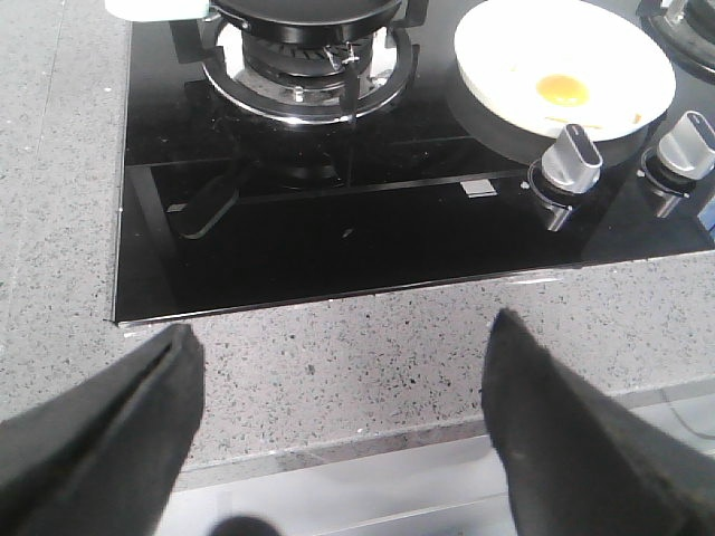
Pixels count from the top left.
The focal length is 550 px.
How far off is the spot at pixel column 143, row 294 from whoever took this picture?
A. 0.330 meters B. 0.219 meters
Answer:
A. 0.330 meters
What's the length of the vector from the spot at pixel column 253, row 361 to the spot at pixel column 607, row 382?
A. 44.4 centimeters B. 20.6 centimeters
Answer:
B. 20.6 centimeters
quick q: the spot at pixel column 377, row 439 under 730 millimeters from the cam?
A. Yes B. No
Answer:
A. Yes
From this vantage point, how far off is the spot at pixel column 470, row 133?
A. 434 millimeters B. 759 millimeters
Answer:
A. 434 millimeters
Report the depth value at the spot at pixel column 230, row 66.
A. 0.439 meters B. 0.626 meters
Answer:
A. 0.439 meters
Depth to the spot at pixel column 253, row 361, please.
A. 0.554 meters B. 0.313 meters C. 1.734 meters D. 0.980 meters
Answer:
B. 0.313 meters
